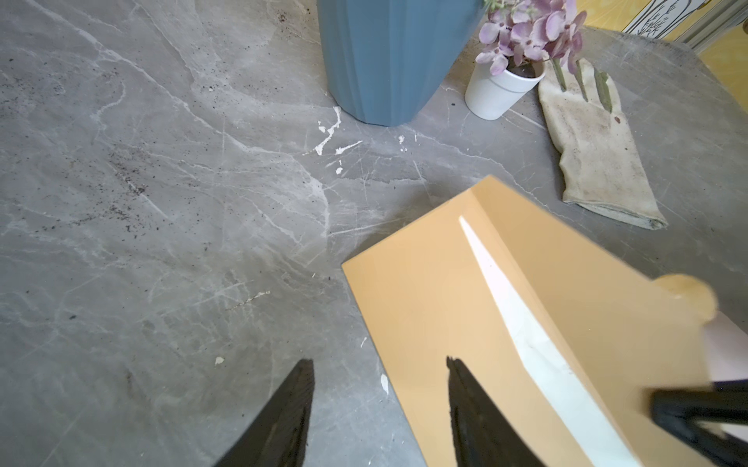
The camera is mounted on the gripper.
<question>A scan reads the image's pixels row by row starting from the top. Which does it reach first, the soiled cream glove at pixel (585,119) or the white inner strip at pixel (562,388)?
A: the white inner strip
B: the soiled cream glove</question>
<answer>B</answer>
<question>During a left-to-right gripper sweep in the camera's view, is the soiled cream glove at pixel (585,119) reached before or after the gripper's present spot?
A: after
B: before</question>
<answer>A</answer>
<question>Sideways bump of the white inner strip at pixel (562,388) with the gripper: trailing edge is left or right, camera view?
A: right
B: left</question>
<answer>B</answer>
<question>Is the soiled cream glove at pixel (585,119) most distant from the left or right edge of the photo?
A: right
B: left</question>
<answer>B</answer>
